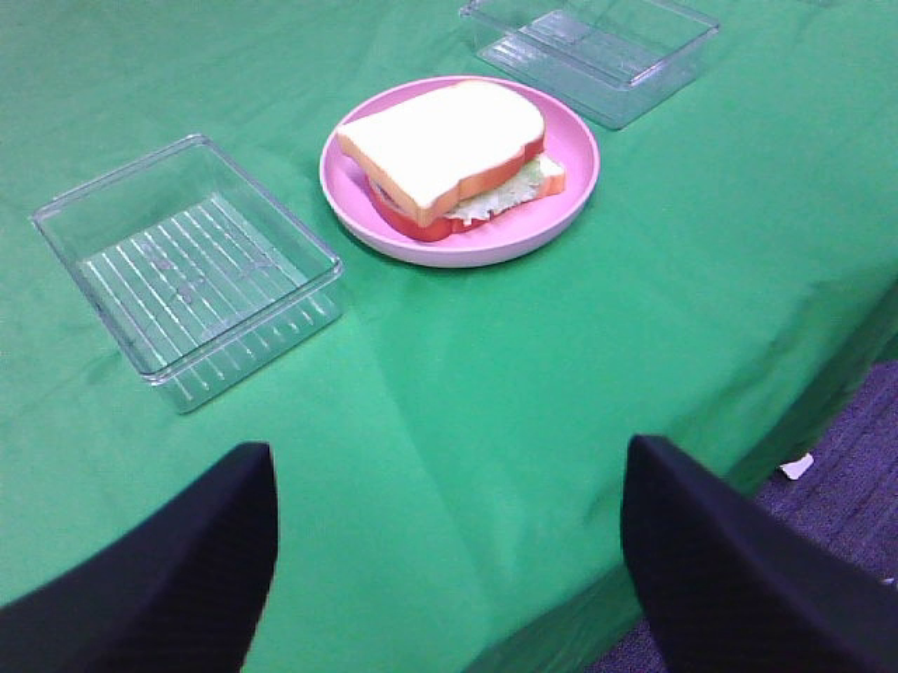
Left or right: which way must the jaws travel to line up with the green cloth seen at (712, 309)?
right

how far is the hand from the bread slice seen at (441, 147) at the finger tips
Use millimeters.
399 mm

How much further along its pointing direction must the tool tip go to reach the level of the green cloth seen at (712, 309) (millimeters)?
324 mm

